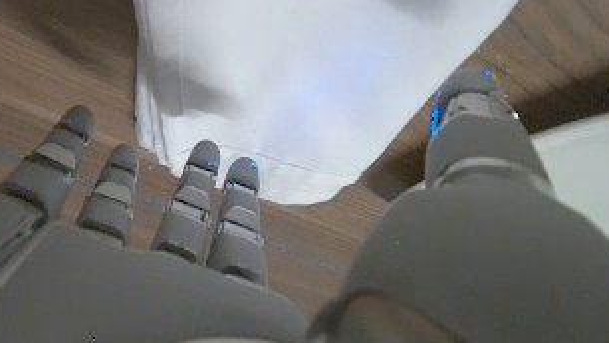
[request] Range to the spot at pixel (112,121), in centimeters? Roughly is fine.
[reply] Approximately 25 cm.
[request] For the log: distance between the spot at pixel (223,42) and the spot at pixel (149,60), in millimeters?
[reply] It's about 37 mm.
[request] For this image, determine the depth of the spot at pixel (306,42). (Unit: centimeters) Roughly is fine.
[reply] The depth is 18 cm.
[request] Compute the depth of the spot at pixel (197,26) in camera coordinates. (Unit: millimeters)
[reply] I'd estimate 170 mm.
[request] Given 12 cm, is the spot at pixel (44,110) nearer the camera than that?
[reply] no
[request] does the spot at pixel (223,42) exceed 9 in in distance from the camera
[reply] no
